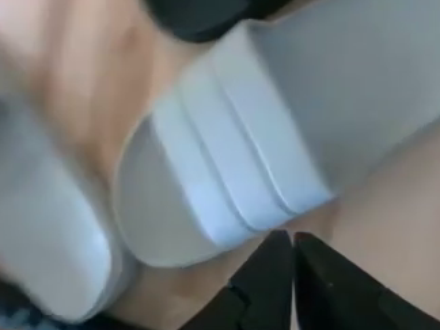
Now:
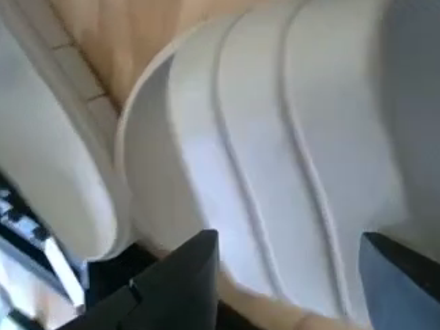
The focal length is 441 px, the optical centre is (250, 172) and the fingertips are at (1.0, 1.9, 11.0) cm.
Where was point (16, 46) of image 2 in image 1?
[43, 140]
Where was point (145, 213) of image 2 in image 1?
[142, 234]
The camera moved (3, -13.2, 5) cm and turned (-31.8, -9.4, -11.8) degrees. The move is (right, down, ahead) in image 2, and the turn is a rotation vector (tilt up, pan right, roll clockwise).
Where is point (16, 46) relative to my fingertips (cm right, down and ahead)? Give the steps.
Match in image 1: (43, 140)
Lens distortion: small
With the camera's turn undone = (43, 140) rotated by (31.8, 9.4, 11.8) degrees = (128, -181)
Parallax in y = -181 - 46 = -227 px
Pixels from centre = -181 - 172 = -353 px
Depth = (focal length * move down - pixels from centre * move ahead) / parallax = (441 * (-13.2) - (-353) * 5) / (-227) = (-5821.2 - (-1765)) / (-227) = -4056.2 / (-227) = 17.9 cm
Right of the camera = (x - centre x) * depth / focal length = (16 - 250) * 17.9 / 441 = -9.5 cm
Down from the camera = (y - centre y) * depth / focal length = (46 - 172) * 17.9 / 441 = -5.1 cm
From the fingertips = (right, down, depth) - fingertips = (-9.5, -5.1, 17.9) - (1.0, 1.9, 11.0) = (-10.5, -7.0, 6.9) cm
If I closed now, would that point be between the fingertips? no
